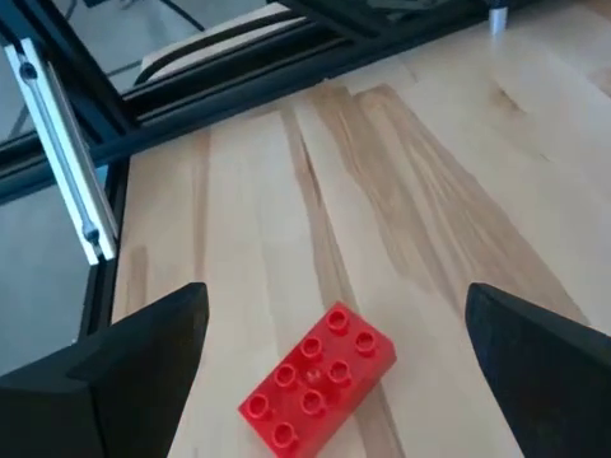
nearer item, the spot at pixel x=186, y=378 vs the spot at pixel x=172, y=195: The spot at pixel x=186, y=378
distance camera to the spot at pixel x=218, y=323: 0.208m
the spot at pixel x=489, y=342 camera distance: 0.095m
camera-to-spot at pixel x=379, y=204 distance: 0.225m
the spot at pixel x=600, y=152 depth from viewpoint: 0.208m
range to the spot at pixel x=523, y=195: 0.205m
